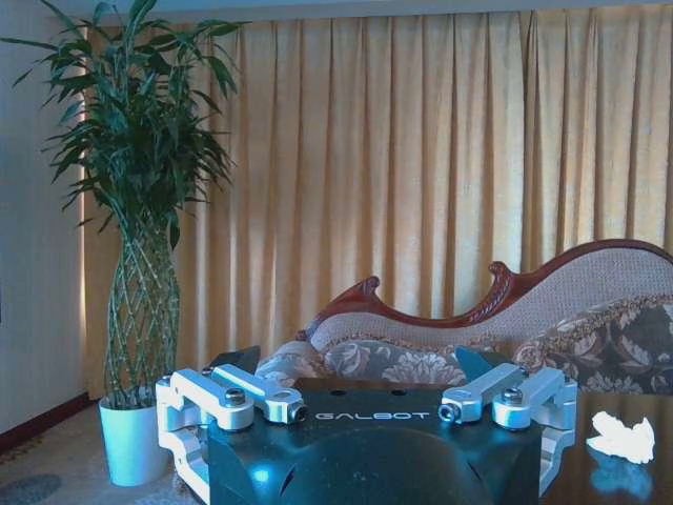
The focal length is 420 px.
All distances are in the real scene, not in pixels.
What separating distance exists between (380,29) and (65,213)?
2098mm

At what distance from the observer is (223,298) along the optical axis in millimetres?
2522

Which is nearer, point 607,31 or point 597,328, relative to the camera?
point 597,328

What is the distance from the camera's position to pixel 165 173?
179.6cm

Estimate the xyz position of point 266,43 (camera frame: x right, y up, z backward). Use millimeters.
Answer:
(-429, 1269, -2455)

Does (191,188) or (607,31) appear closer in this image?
(191,188)

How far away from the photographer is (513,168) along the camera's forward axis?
229.2 centimetres

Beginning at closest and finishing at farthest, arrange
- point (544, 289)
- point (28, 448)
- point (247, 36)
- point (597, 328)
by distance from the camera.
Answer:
1. point (597, 328)
2. point (544, 289)
3. point (28, 448)
4. point (247, 36)

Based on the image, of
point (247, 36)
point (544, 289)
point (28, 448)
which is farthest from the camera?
point (247, 36)

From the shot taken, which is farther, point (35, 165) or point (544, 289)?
point (35, 165)

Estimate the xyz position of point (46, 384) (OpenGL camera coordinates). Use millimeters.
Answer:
(-1642, -719, -2308)

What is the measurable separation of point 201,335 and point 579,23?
282.5 centimetres

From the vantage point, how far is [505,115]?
7.594 ft

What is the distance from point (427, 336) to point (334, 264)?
0.839 meters

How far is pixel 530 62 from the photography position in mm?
2317

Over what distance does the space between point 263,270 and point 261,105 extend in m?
0.989

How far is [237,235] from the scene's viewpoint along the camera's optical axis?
250.3 cm

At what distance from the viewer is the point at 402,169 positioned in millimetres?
2393

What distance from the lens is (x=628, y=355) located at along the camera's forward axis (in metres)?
1.497

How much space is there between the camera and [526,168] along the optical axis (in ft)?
7.582

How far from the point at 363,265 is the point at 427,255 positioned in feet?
1.231

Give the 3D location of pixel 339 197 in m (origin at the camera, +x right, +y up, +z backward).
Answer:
(0.003, 0.350, -2.441)

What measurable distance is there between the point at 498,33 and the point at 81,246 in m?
2.783
